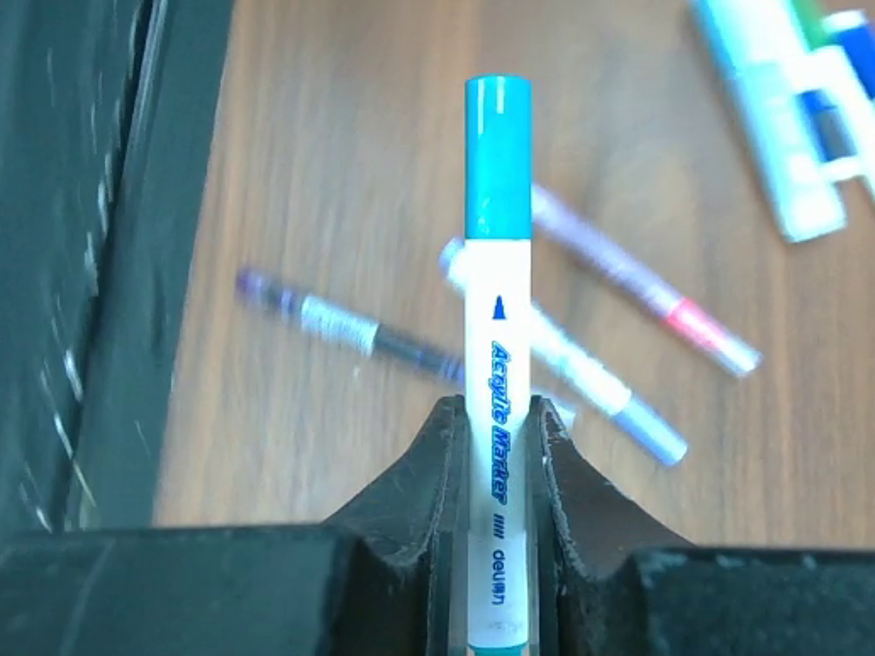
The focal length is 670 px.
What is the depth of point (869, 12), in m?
0.29
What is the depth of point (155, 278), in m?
0.27
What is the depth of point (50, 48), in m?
0.27
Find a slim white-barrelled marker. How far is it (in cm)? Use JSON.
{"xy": [497, 99], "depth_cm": 12.2}
